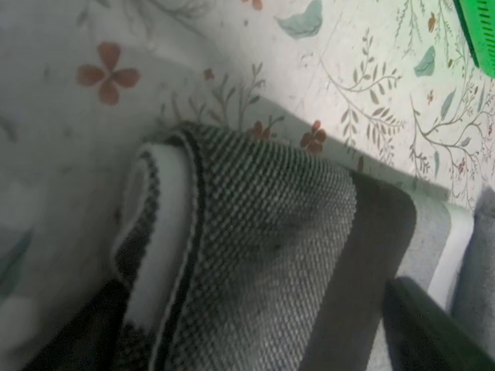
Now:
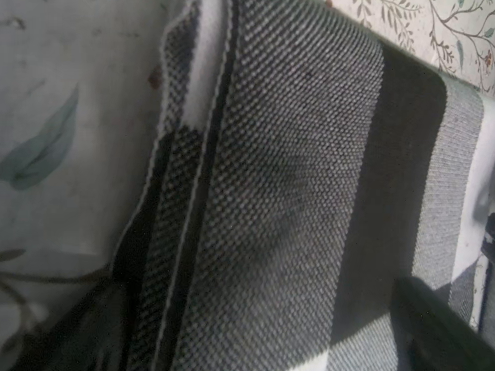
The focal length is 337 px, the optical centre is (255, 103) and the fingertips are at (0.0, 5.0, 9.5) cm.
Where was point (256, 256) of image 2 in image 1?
out of view
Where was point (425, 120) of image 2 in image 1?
[391, 250]
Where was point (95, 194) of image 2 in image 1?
[28, 343]
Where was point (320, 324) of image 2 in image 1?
out of view
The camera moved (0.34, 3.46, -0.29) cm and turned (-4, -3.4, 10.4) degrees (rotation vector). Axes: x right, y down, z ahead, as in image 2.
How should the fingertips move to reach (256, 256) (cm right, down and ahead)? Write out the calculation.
In image 1: out of view, so can't triangulate
Estimated depth ≈ 9.8 cm
Right of the camera ≈ 0.0 cm
Down from the camera ≈ 4.2 cm
Offset = (right, down, depth) - fingertips = (0.0, 4.2, 9.8) - (0.0, 5.0, 9.5) = (0.0, -0.8, 0.3) cm
Between the fingers? maybe
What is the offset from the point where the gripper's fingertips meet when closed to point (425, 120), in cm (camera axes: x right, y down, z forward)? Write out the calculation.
In image 1: (391, 250)
Lens distortion: small, but non-square pixels can throw off triangulation
Estimated depth ≈ 16.9 cm
Right of the camera = (x - centre x) × depth / focal length = (425 - 255) × 16.9 / 337 = 8.5 cm
Down from the camera = (y - centre y) × depth / focal length = (120 - 103) × 16.9 / 337 = 0.9 cm
Offset = (right, down, depth) - fingertips = (8.5, 0.9, 16.9) - (0.0, 5.0, 9.5) = (8.5, -4.1, 7.4) cm
Between the fingers? no
